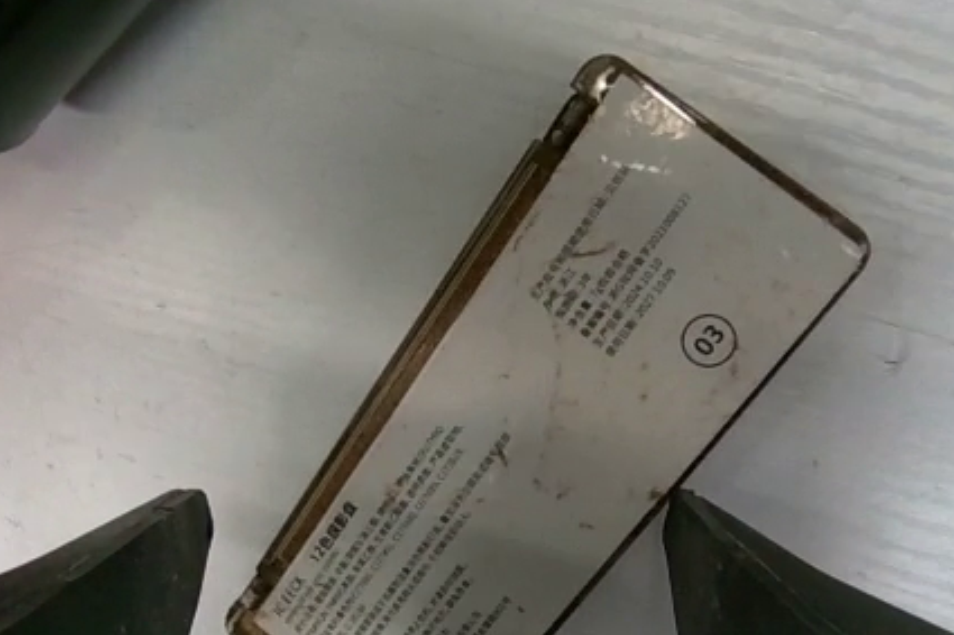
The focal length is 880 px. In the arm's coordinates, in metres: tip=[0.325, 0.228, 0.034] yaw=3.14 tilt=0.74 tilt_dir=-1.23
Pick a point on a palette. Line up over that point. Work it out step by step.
Palette: pixel (551, 418)
Going straight down, the gripper lands at: (441, 512)
Offset right in the picture ≈ 0.019 m
Offset up in the picture ≈ 0.018 m
Picture right, in the arm's axes = (cos(yaw), sin(yaw)) = (cos(3.14), sin(3.14)) = (-1.000, 0.002)
Picture up, in the arm's axes = (-sin(yaw), cos(yaw)) = (-0.002, -1.000)
Move = offset right × picture right + offset up × picture up = 0.019 × (-1.000, 0.002) + 0.018 × (-0.002, -1.000) = (-0.019, -0.018) m
Goal = tip + move = (0.325, 0.228) + (-0.019, -0.018) = (0.306, 0.210) m
Length of the move = √((-0.019)² + (-0.018)²) = 0.026 m
Lined up before the move (within 0.02 m)? 0.026 ≥ 0.02, so no
